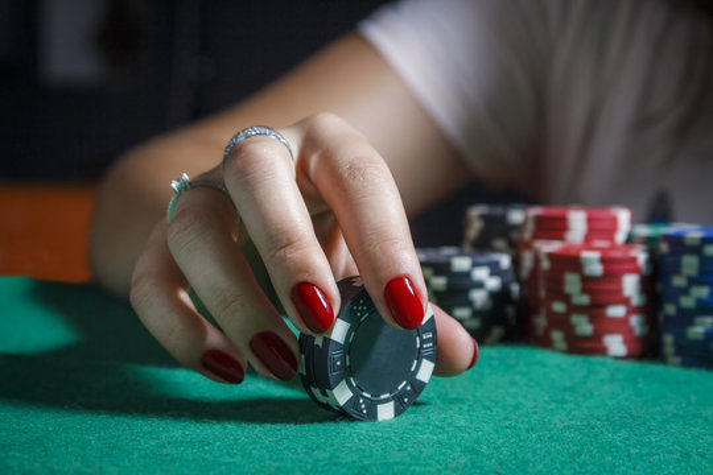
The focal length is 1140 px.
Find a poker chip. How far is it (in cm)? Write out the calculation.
Location: (367, 360)
Edge pixels: (301, 362), (435, 359)
Size in the image = √((435 − 301)² + (362 − 359)²) = 134 px
Real size ≈ 3.6 cm
Distance from the camera = focal length × real size ÷ size in the image = 1140 × 3.6 ÷ 134 = 30.6 cm
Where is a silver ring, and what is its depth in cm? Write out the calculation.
Location: (255, 132)
Edge pixels: (229, 141), (284, 137)
Size in the image = √((284 − 229)² + (141 − 137)²) = 55 px
Real size ≈ 1.6 cm
Distance from the camera = focal length × real size ÷ size in the image = 1140 × 1.6 ÷ 55 = 33.2 cm
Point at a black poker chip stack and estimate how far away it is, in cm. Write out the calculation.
Location: (473, 289)
Edge pixels: (417, 248), (515, 327)
Size in the image = √((515 − 417)² + (327 − 248)²) = 126 px
Real size ≈ 4.7 cm
Distance from the camera = focal length × real size ÷ size in the image = 1140 × 4.7 ÷ 126 = 42.5 cm
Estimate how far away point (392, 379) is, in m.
0.305
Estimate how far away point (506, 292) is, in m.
0.437
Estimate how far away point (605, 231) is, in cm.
46.1
